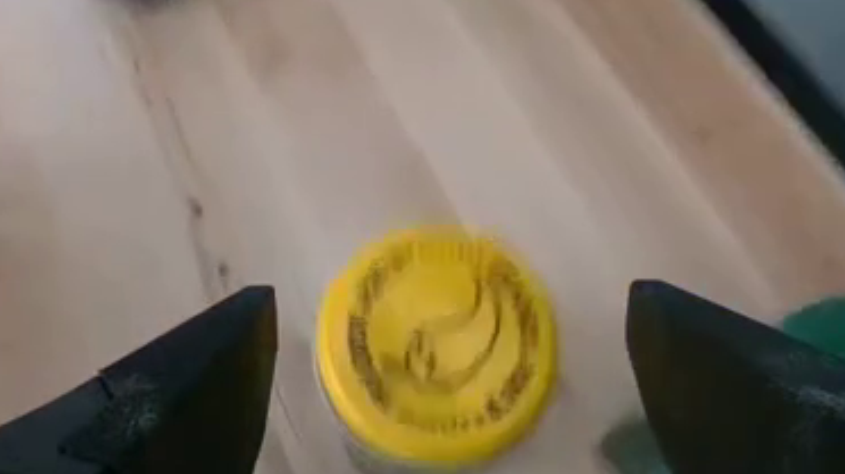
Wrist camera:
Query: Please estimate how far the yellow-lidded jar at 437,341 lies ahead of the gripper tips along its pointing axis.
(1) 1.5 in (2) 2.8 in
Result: (1)
